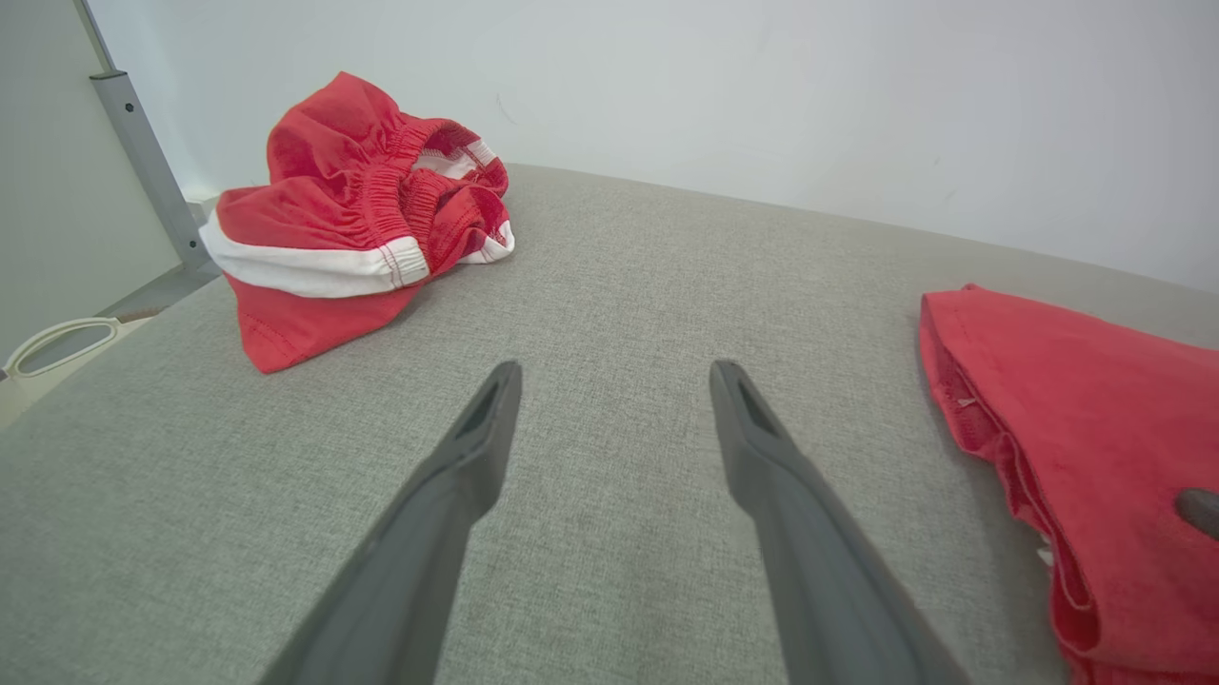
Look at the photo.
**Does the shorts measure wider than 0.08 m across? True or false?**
True

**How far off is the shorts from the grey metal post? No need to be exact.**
0.72 m

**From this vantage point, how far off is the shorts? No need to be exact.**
0.23 m

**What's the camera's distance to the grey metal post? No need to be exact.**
0.64 m

